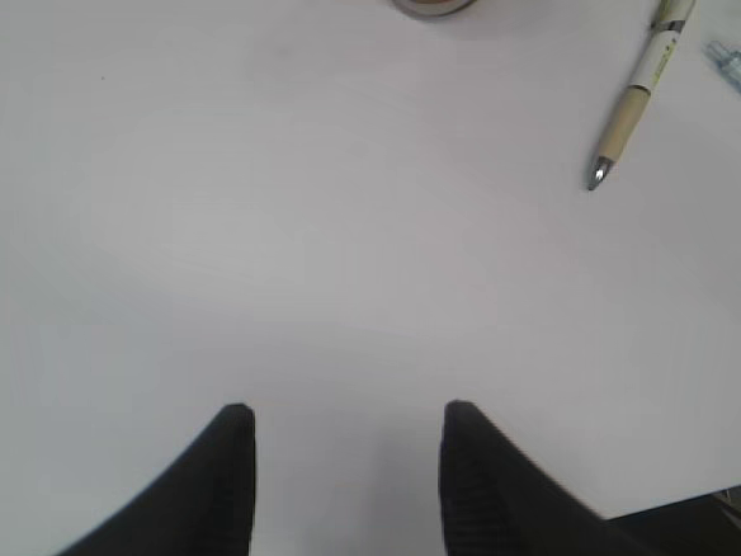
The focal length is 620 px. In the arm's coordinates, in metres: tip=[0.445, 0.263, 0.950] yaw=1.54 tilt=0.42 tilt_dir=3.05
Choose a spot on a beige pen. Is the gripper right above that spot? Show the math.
Beige pen: at (637, 89)
Where the gripper would land: (329, 368)
Gap right in the picture: about 0.148 m
Gap up in the picture: about 0.138 m
Picture right, in the arm's axes = (cos(yaw), sin(yaw)) = (cos(1.54), sin(1.54)) = (0.031, 1.000)
Picture up, in the arm's axes = (-sin(yaw), cos(yaw)) = (-1.000, 0.031)
Move = gap right * picture right + gap up * picture up = 0.148 * (0.031, 1.000) + 0.138 * (-1.000, 0.031) = (-0.133, 0.152) m
Target = tip + move = (0.445, 0.263) + (-0.133, 0.152) = (0.312, 0.415) m
Length of the move = sqrt((-0.133)^2 + 0.152^2) = 0.202 m
Lined up (within 0.02 m)? 0.202 >= 0.02, so no
